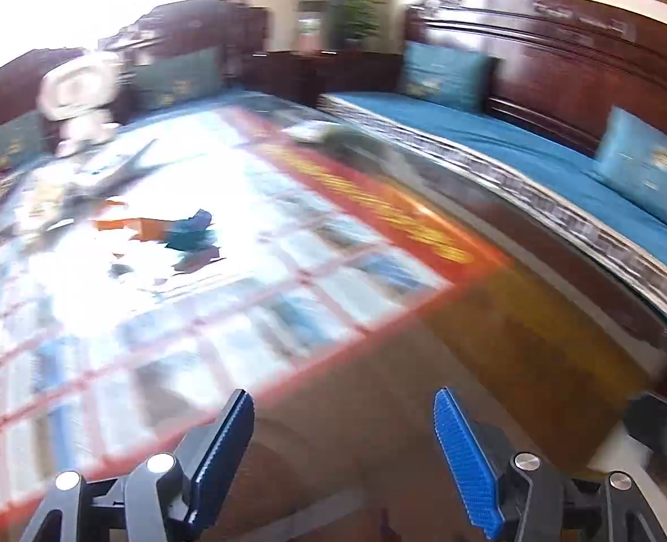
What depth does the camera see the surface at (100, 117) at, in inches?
About 32.0 in.
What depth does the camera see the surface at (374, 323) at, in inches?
About 10.4 in.
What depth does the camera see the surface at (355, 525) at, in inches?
About 5.8 in.
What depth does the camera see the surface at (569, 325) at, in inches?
About 10.3 in.
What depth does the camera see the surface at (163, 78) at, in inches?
About 63.3 in.
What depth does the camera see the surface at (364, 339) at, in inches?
About 9.9 in.
